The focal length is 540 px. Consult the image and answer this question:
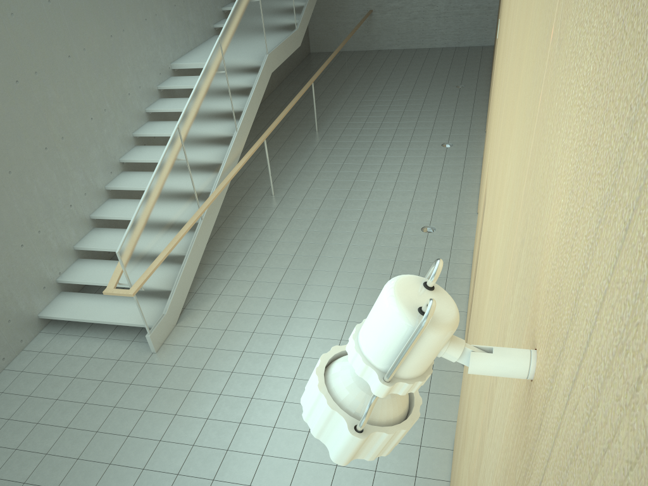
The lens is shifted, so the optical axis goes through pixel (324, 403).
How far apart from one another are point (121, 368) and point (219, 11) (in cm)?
746

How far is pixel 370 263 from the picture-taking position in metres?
6.58

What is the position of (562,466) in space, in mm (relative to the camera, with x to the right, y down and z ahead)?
(140, 36, 315)

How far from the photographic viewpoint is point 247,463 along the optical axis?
451cm

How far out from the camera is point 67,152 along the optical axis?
6250 millimetres

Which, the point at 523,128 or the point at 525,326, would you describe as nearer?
the point at 525,326

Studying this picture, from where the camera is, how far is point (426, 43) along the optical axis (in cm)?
1352

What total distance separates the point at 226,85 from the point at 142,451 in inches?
186

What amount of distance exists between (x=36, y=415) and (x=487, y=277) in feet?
15.8

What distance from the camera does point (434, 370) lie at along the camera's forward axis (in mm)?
5125

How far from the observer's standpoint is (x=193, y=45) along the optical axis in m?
8.64

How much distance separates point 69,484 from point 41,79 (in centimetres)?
443

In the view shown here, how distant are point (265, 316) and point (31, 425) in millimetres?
2586

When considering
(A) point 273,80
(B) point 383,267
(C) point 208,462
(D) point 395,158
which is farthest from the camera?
(A) point 273,80

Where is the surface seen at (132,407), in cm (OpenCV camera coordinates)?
(-182, 4, 512)

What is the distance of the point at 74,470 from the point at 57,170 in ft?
12.1

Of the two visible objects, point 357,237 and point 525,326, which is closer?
point 525,326

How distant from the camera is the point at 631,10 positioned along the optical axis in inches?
10.9

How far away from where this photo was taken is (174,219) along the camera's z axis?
18.9ft

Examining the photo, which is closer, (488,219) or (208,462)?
(488,219)

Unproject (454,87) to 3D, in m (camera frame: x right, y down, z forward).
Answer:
(2.72, -6.59, 11.19)

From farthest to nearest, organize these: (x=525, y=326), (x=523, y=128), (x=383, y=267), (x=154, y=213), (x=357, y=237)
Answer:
(x=357, y=237) → (x=383, y=267) → (x=154, y=213) → (x=523, y=128) → (x=525, y=326)

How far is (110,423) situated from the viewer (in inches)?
197
